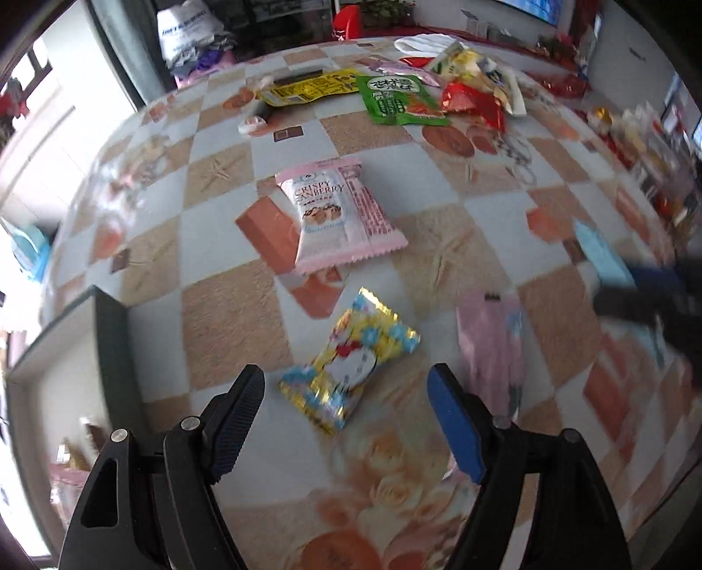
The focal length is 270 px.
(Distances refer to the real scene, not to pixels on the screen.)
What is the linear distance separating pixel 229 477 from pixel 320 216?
143mm

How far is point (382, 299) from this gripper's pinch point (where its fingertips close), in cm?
4.0

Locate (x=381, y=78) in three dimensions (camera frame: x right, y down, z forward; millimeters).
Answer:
(40, -246, 224)

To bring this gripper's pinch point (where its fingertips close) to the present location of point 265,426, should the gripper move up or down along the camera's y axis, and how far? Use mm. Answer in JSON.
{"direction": "down", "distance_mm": 27}

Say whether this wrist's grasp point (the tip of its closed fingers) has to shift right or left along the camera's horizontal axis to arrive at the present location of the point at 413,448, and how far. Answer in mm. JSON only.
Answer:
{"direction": "right", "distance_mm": 32}

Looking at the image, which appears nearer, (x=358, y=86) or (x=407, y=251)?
(x=407, y=251)

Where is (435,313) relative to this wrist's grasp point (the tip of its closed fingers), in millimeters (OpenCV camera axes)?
(46, -28, 0)

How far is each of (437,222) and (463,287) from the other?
0.143 feet

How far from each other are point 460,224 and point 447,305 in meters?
0.055

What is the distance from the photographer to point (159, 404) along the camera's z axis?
12.0 centimetres

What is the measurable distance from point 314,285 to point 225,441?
90 mm

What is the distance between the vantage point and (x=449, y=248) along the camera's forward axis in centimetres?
14.4

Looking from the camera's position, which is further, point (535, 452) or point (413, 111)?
point (413, 111)

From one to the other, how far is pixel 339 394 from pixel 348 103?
9.80 inches

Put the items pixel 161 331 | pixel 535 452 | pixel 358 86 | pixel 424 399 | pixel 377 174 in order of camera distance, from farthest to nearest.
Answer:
pixel 358 86, pixel 377 174, pixel 161 331, pixel 424 399, pixel 535 452

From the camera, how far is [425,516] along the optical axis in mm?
94

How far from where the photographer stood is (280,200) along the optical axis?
0.165 m

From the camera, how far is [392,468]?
10.5 cm

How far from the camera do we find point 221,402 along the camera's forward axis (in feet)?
0.274

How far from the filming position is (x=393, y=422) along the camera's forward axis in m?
0.113

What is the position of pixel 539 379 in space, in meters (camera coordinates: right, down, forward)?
(0.104, 0.043, 0.112)

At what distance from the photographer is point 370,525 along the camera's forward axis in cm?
9.4

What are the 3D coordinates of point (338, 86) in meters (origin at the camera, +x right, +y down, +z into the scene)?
(-0.006, -0.222, 0.217)

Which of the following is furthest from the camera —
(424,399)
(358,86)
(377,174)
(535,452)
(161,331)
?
(358,86)

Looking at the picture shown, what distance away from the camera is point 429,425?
0.111m

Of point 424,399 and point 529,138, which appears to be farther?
point 529,138

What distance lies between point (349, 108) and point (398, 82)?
0.083 meters
